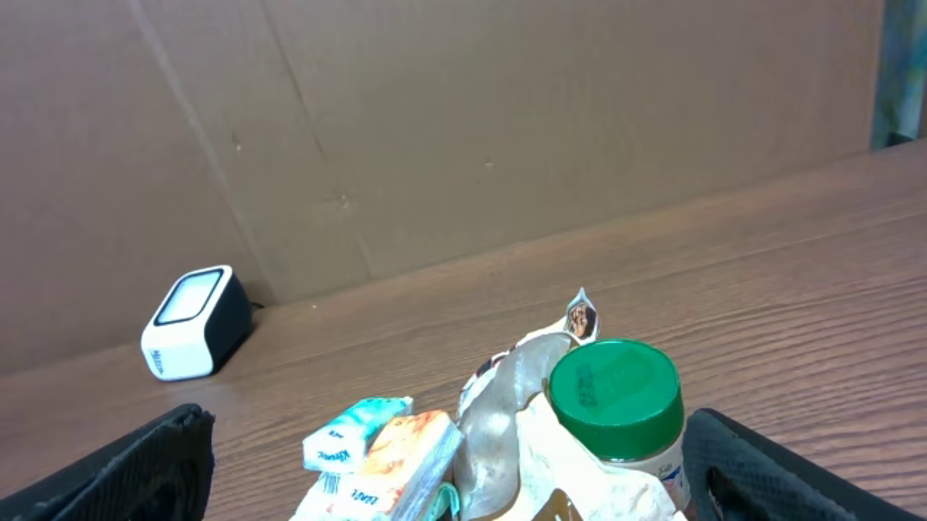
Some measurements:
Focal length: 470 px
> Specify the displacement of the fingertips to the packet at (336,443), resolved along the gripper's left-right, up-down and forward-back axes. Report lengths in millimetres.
82 mm to the left, then 169 mm down, then 158 mm forward
